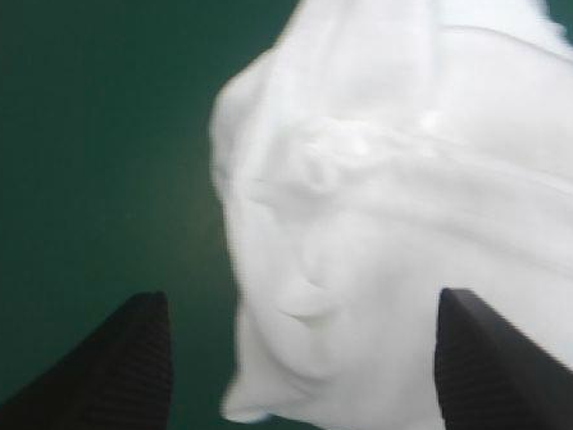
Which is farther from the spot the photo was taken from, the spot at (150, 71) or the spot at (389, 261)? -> The spot at (150, 71).
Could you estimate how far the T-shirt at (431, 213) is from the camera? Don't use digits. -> Twenty-three centimetres.
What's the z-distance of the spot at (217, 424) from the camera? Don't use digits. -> Twenty-six centimetres.
